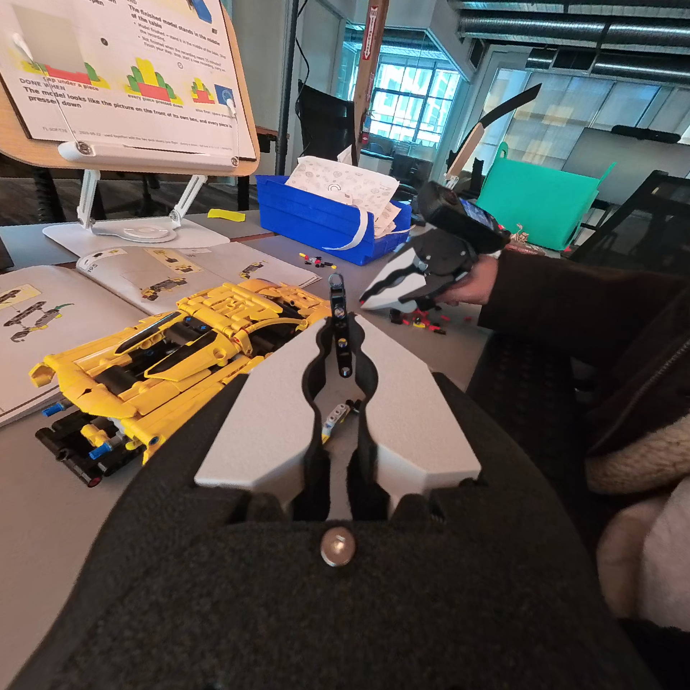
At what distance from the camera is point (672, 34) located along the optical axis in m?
3.546

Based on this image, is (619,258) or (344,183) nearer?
(344,183)

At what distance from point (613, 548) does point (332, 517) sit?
0.197m

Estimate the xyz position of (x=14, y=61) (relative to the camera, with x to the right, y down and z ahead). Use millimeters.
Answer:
(-310, -266, 271)

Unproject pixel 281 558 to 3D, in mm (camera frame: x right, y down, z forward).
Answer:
(-11, 35, 48)

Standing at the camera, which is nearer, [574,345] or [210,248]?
[574,345]

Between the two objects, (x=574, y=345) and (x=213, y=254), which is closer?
(x=574, y=345)

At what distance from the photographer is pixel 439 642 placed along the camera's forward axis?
40 mm

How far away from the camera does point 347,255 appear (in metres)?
0.577

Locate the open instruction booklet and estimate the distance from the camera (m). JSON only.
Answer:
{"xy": [208, 265], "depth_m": 0.434}

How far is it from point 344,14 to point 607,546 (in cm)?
671.4

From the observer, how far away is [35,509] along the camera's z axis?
0.160 meters

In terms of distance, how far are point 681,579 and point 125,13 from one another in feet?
2.295

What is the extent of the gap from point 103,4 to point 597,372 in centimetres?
71.6

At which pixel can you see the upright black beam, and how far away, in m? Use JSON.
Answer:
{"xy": [340, 325], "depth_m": 0.141}

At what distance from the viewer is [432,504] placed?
0.060m

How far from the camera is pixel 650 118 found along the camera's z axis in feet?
15.687

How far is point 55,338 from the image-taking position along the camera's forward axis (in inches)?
9.74

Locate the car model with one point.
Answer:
(179, 347)

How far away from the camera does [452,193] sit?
291 millimetres
